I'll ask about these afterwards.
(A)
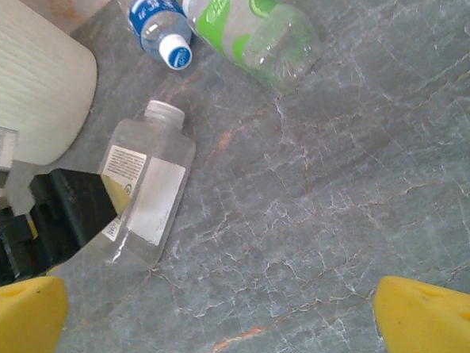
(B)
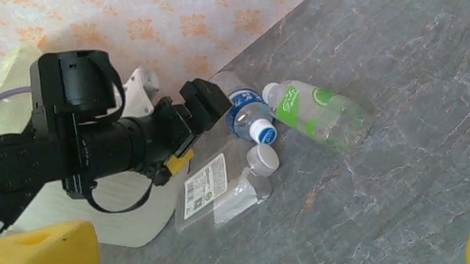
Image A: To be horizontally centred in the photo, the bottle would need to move right.
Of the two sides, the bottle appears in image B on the right.
